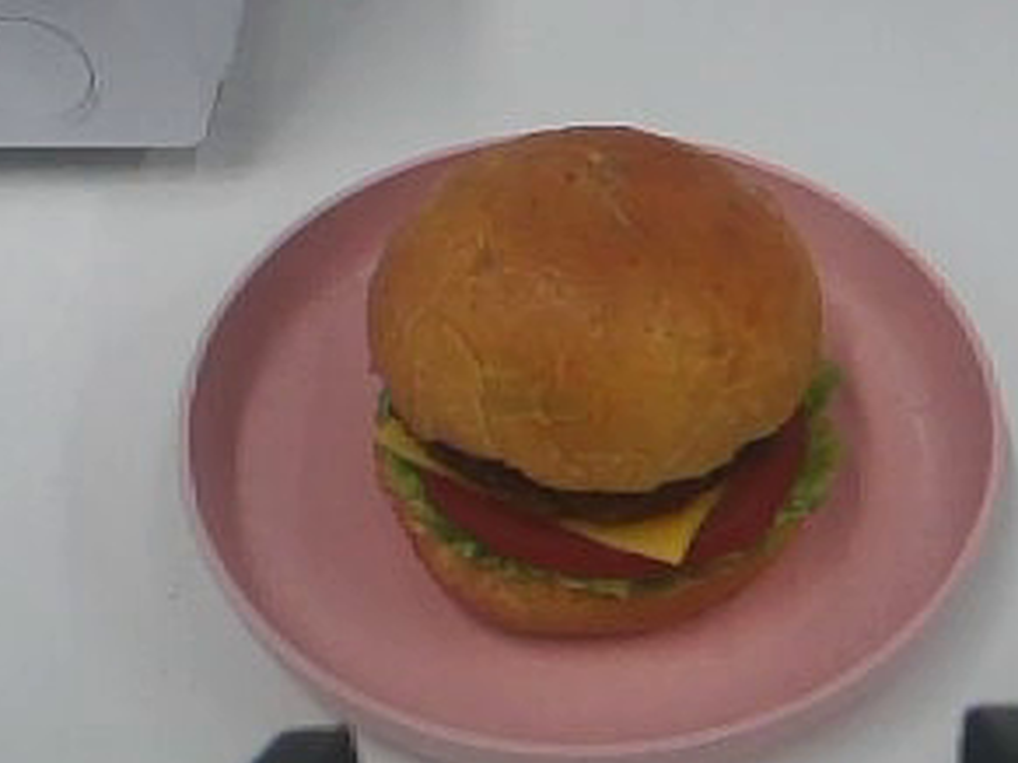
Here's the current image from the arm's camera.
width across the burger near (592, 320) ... 10.1 centimeters
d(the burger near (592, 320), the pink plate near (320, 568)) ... 10.7 centimeters
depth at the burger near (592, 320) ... 36.5 centimeters
